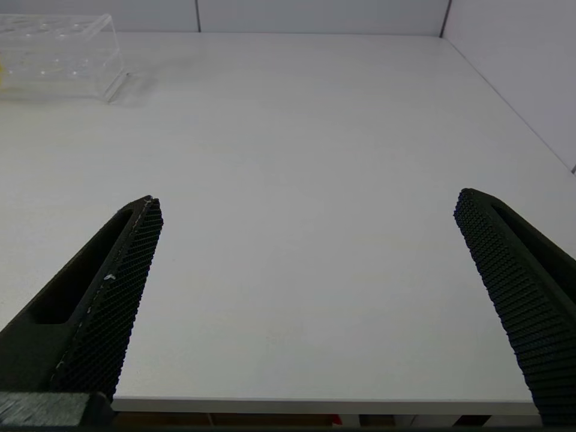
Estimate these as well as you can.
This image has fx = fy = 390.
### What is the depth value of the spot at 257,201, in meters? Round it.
0.36 meters

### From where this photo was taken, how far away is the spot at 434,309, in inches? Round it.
11 inches

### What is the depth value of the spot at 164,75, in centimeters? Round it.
56 centimeters

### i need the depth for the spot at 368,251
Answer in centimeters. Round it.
31 centimeters

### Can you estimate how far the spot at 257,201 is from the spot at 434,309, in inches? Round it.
7 inches

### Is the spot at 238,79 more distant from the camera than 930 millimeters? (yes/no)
No

